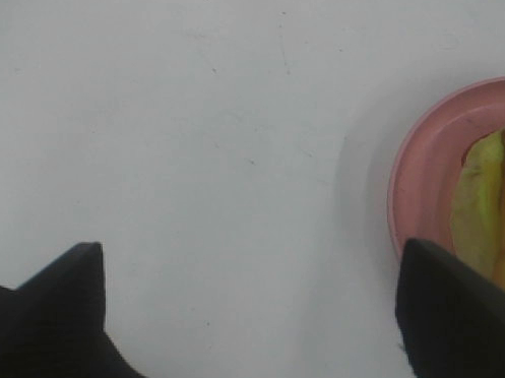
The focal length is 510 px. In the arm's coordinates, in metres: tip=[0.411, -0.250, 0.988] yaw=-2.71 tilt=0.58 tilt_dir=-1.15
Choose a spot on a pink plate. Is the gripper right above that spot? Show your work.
Pink plate: pixel (481, 109)
Spot straight below the gripper: (238, 262)
Offset right in the picture ≈ 0.179 m
Offset up in the picture ≈ 0.114 m
Picture right, in the arm's axes = (cos(yaw), sin(yaw)) = (cos(-2.71), sin(-2.71)) = (-0.908, -0.418)
Picture up, in the arm's axes = (-sin(yaw), cos(yaw)) = (0.418, -0.908)
Move = offset right · picture right + offset up · picture up = 0.179 · (-0.908, -0.418) + 0.114 · (0.418, -0.908) = (-0.115, -0.178) m
Goal = tip + move = (0.411, -0.250) + (-0.115, -0.178) = (0.296, -0.428) m
Length of the move = √((-0.115)² + (-0.178)²) = 0.212 m
Lined up (within 0.02 m)? 0.212 ≥ 0.02, so no
